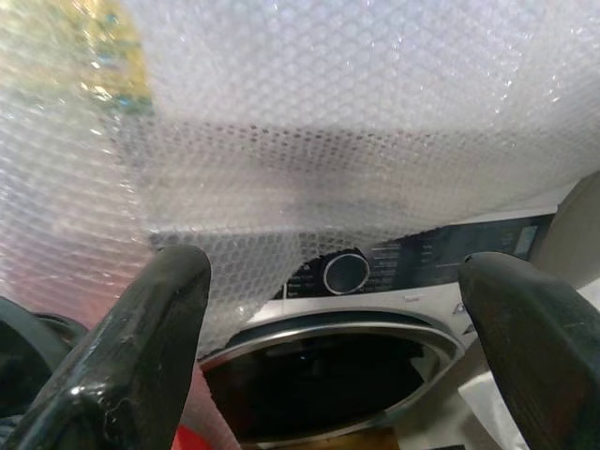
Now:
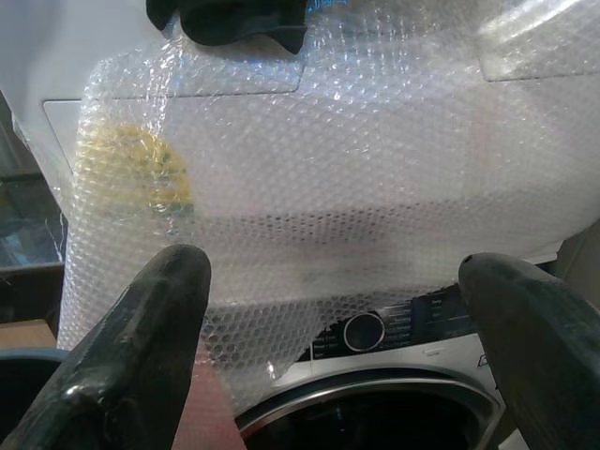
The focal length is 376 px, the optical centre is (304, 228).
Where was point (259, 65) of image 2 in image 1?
out of view
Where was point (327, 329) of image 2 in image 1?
[306, 267]
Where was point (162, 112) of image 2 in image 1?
out of view
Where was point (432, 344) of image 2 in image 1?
[414, 289]
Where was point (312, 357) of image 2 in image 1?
[285, 296]
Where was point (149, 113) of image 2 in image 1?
out of view
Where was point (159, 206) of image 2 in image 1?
[100, 91]
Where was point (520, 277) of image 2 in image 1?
on the gripper
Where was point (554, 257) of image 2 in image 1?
[553, 210]
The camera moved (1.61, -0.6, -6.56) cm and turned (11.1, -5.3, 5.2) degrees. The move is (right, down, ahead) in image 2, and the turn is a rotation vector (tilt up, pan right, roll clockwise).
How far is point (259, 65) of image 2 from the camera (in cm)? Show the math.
In image 1: out of view, so can't triangulate
Estimated depth: about 23.3 cm
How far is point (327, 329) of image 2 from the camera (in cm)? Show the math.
In image 1: (306, 267)
Lens distortion: small
Corrected for the turn = (306, 267) rotated by (-11.1, 5.3, -5.2) degrees = (349, 341)
Shift in x = 349 - 327 = 22 px
Pixels from centre = 349 - 304 = 45 px
Depth = (focal length * move right - pixels from centre * move ahead) / shift = (376 * 1.61 - 45 * (-6.56)) / 22 = (605.36 - (-295.2)) / 22 = 900.56 / 22 = 40.9 cm
